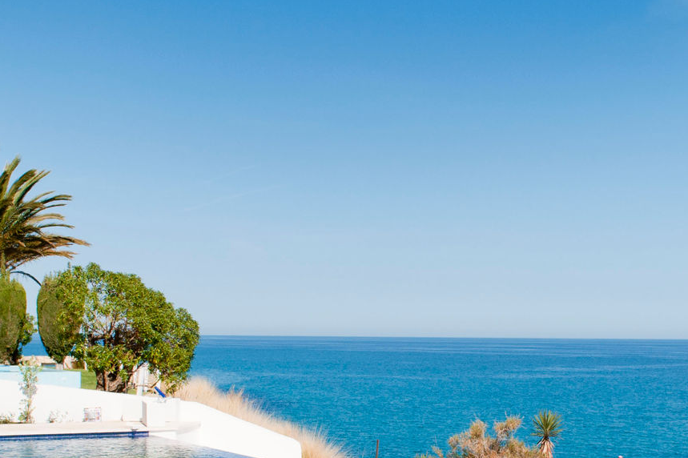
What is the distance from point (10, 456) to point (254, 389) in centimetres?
4924

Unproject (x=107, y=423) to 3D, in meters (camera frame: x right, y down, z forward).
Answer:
(-4.57, 3.79, 16.46)

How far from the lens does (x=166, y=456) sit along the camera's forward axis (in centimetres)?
1359

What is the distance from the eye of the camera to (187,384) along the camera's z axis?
27.3m

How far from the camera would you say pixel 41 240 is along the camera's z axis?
2985 cm

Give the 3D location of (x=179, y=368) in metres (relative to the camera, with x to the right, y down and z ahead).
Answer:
(-4.56, 3.88, 23.55)

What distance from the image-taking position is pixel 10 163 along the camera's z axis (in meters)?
29.0

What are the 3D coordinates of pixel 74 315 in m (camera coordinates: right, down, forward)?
(-7.29, 2.38, 23.24)

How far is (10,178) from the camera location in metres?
29.0

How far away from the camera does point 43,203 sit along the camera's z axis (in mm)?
29759

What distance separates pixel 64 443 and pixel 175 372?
8.54 m

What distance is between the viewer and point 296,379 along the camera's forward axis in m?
76.6

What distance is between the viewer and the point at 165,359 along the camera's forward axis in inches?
916

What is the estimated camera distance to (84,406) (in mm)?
17040
